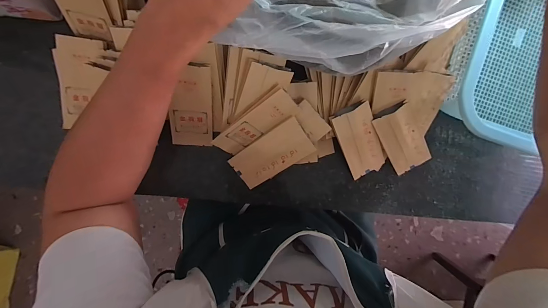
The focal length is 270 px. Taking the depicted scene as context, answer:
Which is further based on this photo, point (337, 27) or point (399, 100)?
point (399, 100)

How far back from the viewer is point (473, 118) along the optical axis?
305mm

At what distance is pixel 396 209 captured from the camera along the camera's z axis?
0.406 metres

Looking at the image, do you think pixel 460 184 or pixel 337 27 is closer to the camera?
pixel 337 27

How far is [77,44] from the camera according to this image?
1.008ft

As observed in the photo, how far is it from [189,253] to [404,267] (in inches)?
47.57

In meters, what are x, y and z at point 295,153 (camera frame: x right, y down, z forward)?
(0.028, 0.000, 0.346)

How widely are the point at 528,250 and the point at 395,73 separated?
0.221m

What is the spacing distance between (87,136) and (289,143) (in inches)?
8.37

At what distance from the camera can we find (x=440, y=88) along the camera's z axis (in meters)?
0.339

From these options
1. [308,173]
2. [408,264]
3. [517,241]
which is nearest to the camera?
[517,241]

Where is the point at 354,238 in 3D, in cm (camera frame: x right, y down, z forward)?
(14.0, 14.7, 46.7)

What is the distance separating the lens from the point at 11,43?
38.0 centimetres

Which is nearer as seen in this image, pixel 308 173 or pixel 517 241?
pixel 517 241

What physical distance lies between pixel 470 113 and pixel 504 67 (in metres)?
0.067

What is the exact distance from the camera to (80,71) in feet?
1.053

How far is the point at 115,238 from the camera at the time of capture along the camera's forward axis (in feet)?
0.792

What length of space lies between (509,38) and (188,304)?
422 mm

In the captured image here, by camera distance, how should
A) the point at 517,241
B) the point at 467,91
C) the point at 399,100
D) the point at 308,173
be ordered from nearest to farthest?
the point at 517,241, the point at 467,91, the point at 399,100, the point at 308,173

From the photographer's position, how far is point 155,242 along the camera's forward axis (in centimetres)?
113.8

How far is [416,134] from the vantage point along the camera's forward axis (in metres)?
0.362

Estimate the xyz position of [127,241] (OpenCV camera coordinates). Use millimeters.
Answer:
(-137, 81, 249)

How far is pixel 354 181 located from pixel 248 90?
20.6 cm
